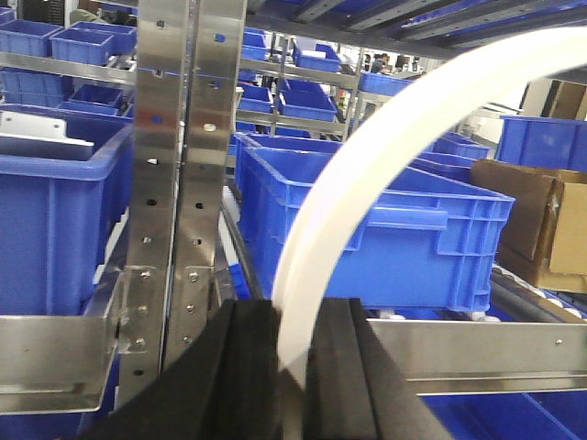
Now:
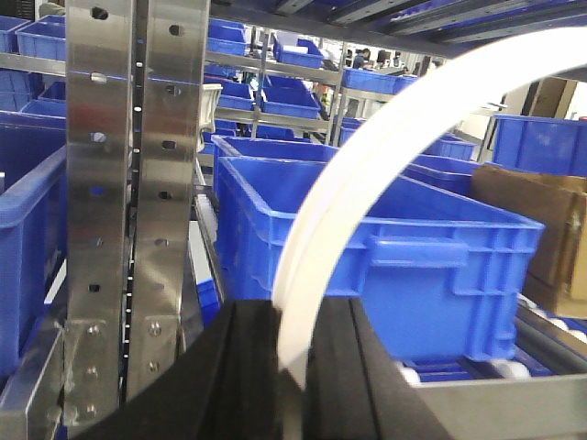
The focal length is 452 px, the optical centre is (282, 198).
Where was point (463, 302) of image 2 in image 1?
[446, 261]
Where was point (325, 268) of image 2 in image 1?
moved
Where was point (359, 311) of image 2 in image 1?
on the gripper
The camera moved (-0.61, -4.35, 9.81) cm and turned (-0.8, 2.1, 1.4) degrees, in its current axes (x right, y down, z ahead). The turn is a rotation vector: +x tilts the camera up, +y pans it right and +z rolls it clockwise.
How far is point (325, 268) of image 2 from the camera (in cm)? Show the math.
Match in image 1: it moved, so can't triangulate
Estimated depth: about 9.7 cm
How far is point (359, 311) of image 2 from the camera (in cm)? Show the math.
Match in image 1: it moves with the camera, so can't triangulate
Estimated depth: about 10.3 cm
